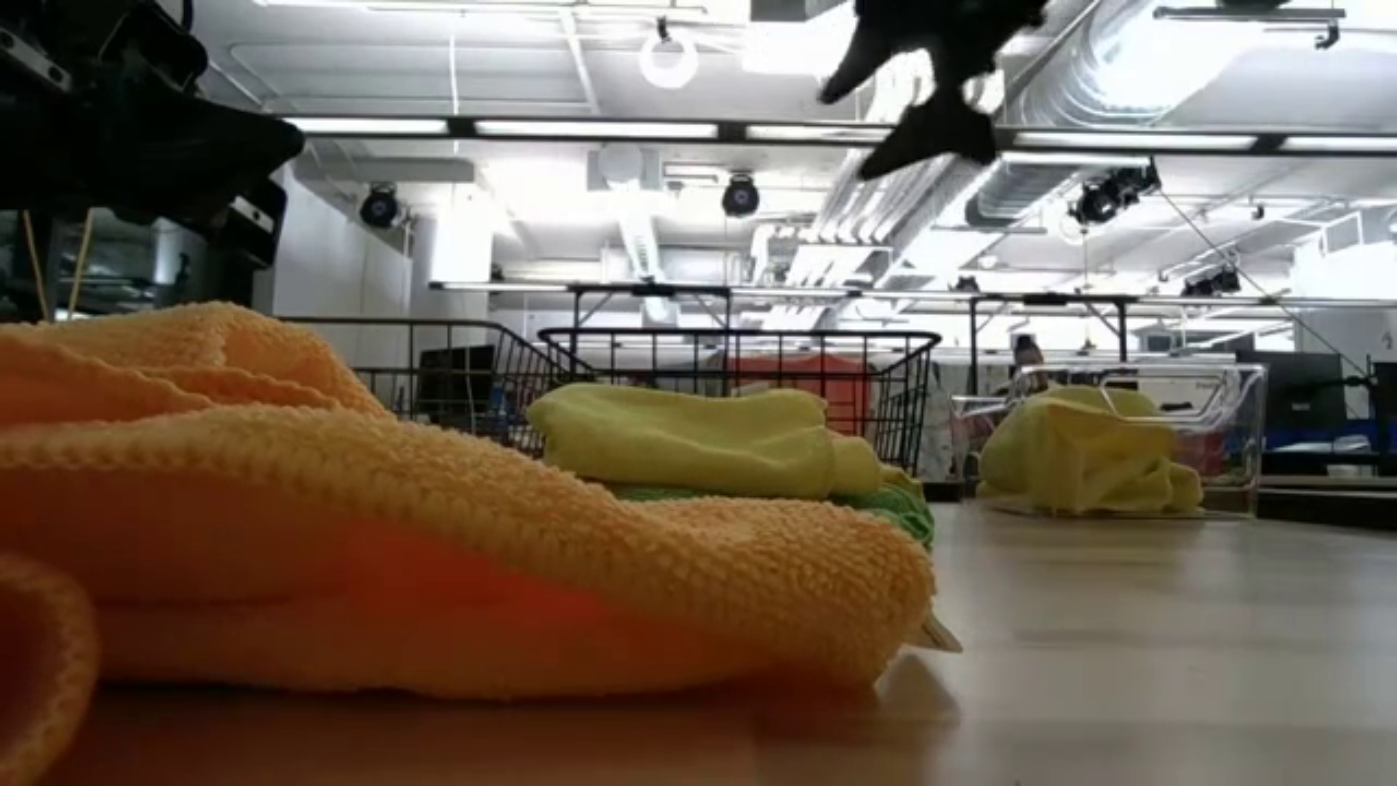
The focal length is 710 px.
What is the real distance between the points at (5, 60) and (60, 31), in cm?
7.8
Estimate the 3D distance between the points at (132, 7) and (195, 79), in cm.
5.0
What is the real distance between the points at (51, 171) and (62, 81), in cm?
4.2
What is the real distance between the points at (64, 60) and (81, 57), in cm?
0.9
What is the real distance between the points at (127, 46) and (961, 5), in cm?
45.5
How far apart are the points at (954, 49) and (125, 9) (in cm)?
45.3
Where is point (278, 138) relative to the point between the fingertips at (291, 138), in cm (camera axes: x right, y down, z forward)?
-0.3, 0.2, -0.5
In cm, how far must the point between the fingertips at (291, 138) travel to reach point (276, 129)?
0.7
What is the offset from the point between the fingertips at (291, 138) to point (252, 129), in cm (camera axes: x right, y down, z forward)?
-1.5, -0.2, -0.6
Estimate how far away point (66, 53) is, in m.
0.343
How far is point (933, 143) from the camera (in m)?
0.466
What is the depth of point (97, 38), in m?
0.347
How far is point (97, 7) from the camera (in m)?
0.352
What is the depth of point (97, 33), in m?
0.347
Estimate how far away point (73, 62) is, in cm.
33.8
